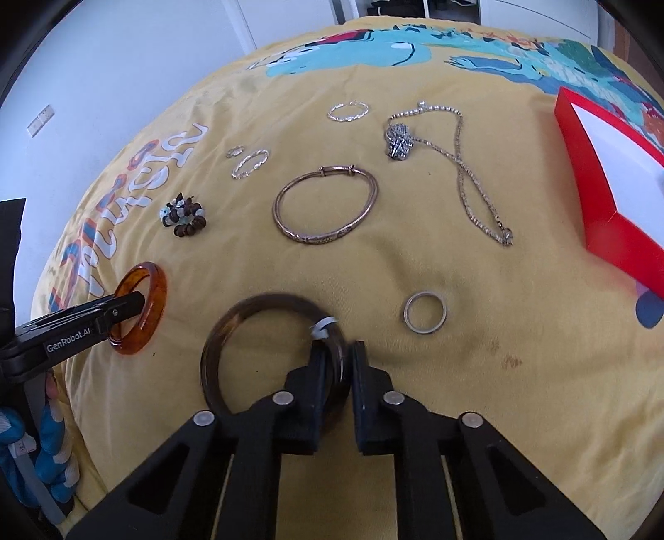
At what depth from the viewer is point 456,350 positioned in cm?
10.0

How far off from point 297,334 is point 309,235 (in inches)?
2.34

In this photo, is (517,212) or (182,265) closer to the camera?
(517,212)

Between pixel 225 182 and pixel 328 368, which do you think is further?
pixel 225 182

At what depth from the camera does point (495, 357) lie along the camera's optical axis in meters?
0.093

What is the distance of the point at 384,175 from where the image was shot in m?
0.159

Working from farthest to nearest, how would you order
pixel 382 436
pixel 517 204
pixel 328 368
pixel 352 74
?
pixel 352 74 > pixel 517 204 > pixel 328 368 > pixel 382 436

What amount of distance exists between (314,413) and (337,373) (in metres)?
0.027

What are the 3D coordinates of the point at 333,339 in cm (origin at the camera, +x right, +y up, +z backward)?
(-0.2, -2.4, -10.8)

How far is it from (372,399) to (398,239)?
85 millimetres

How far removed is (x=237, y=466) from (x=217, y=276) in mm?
121

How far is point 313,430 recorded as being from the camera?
2.69 inches

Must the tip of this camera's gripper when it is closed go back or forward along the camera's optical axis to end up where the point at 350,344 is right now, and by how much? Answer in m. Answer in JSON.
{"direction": "back", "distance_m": 0.018}

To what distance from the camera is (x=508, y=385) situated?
3.37 inches

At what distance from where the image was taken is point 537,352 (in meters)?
0.087

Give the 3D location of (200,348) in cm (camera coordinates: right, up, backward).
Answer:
(-7.6, -3.6, -12.3)

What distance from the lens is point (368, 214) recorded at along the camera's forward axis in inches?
5.77

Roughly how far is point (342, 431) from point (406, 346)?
0.151ft

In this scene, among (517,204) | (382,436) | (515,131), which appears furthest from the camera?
(515,131)

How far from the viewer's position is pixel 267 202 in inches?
6.66

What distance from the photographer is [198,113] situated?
32.0 cm

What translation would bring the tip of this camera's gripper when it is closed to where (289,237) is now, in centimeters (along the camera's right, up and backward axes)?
(-3.0, 6.4, -2.0)

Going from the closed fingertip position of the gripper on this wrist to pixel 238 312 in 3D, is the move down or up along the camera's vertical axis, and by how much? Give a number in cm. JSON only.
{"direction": "up", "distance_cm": 2.2}

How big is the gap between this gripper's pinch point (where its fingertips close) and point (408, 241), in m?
0.069

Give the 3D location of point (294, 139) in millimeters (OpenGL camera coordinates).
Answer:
(-39, 130, -203)

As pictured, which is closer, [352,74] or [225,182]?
[225,182]

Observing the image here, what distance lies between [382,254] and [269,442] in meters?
0.102
